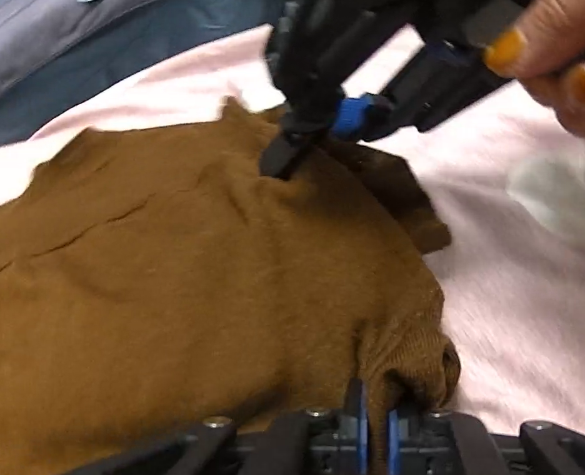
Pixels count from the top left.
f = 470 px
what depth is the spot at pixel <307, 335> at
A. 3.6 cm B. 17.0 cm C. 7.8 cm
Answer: B.
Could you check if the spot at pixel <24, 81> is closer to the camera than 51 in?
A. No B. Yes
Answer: B.
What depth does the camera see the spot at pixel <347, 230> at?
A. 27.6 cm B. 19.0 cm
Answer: B.
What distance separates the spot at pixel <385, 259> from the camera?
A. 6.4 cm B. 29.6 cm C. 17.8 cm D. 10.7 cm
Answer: C.
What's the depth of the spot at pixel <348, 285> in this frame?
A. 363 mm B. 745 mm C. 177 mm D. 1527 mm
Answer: C.
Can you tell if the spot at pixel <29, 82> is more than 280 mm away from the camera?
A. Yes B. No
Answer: A.
